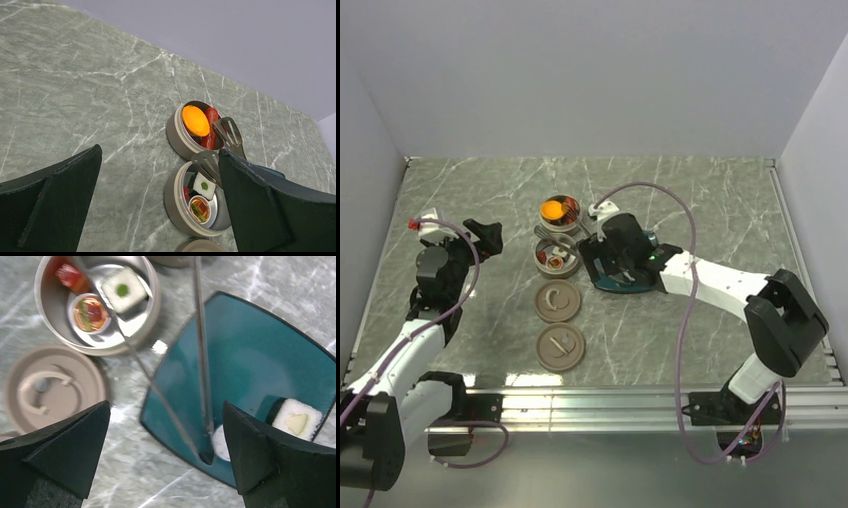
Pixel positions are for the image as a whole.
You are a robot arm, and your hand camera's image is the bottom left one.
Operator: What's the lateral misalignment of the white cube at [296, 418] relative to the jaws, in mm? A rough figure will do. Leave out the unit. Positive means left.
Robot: -132
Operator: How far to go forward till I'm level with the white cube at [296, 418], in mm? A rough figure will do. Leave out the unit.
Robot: 23
